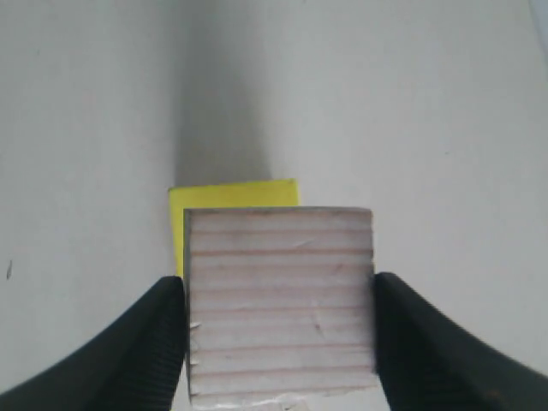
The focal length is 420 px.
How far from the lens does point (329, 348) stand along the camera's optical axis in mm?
109

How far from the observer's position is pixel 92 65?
0.334m

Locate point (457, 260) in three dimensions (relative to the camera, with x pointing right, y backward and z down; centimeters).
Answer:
(15.8, -36.3, 6.2)

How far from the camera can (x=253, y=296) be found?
107 mm

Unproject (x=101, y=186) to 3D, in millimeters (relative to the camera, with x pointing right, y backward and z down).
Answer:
(-130, -321, -2)

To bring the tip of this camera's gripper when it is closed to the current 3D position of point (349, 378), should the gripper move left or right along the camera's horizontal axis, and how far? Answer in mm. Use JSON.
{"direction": "right", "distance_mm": 18}

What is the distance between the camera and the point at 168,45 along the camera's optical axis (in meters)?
0.347

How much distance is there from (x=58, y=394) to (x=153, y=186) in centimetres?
27.1

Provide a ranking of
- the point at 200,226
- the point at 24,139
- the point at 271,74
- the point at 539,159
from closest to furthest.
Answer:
the point at 200,226
the point at 24,139
the point at 271,74
the point at 539,159

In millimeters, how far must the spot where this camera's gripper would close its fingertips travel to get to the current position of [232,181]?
224

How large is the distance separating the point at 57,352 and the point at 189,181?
152mm

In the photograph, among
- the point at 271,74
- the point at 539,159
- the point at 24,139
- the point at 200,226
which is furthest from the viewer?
the point at 539,159

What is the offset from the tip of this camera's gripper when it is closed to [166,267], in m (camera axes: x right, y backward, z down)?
(-0.082, -0.200, 0.026)

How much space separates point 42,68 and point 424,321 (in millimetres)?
338

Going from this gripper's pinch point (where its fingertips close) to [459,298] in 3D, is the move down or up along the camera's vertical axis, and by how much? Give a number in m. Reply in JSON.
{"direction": "down", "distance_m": 0.059}

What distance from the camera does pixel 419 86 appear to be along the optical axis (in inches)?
15.09

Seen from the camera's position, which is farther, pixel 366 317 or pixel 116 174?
pixel 116 174

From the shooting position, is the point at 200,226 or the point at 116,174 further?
the point at 116,174

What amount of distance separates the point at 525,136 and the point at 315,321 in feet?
1.222

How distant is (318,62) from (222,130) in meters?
0.106

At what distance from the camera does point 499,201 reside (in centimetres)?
37.9

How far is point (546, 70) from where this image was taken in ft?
1.352

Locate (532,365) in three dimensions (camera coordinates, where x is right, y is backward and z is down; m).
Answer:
(0.221, -0.362, 0.151)

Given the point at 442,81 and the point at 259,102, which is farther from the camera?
the point at 442,81

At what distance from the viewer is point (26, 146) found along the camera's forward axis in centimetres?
31.6

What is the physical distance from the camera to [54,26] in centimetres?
33.3
